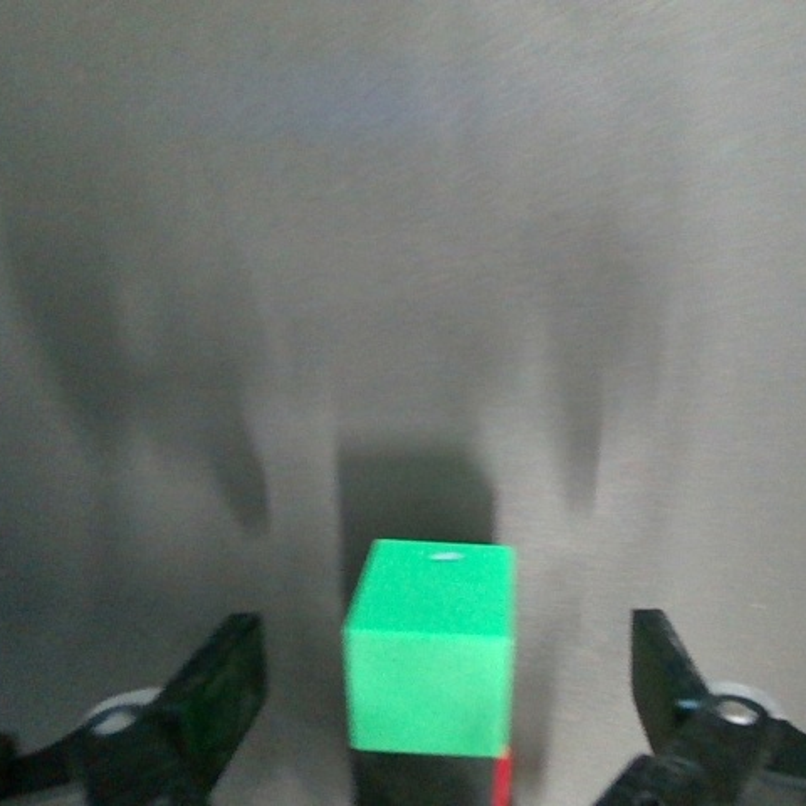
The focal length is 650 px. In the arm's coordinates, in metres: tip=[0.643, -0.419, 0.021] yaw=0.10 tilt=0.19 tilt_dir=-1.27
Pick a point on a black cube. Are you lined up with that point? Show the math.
Black cube: pixel (427, 781)
Going straight down, the gripper lands at: (449, 656)
Error right in the picture ≈ -0.010 m
Error up in the picture ≈ -0.067 m
Picture right, in the arm's axes = (cos(yaw), sin(yaw)) = (cos(0.10), sin(0.10)) = (0.995, 0.100)
Picture up, in the arm's axes = (-sin(yaw), cos(yaw)) = (-0.100, 0.995)
Move = error right × picture right + error up × picture up = -0.010 × (0.995, 0.100) + (-0.067) × (-0.100, 0.995) = (-0.003, -0.068) m
Target = tip + move = (0.643, -0.419) + (-0.003, -0.068) = (0.640, -0.487) m
Distance to move = √((-0.003)² + (-0.068)²) = 0.068 m
Lined up (within 0.02 m)? 0.068 ≥ 0.02, so no
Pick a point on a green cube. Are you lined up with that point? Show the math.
Green cube: pixel (430, 642)
Going straight down, the gripper lands at: (449, 656)
Error right in the picture ≈ -0.003 m
Error up in the picture ≈ 0.018 m
Picture right, in the arm's axes = (cos(yaw), sin(yaw)) = (cos(0.10), sin(0.10)) = (0.995, 0.100)
Picture up, in the arm's axes = (-sin(yaw), cos(yaw)) = (-0.100, 0.995)
Move = error right × picture right + error up × picture up = -0.003 × (0.995, 0.100) + 0.018 × (-0.100, 0.995) = (-0.005, 0.018) m
Target = tip + move = (0.643, -0.419) + (-0.005, 0.018) = (0.638, -0.401) m
Distance to move = √((-0.005)² + 0.018²) = 0.019 m
Lined up (within 0.02 m)? 0.019 < 0.02, so yes
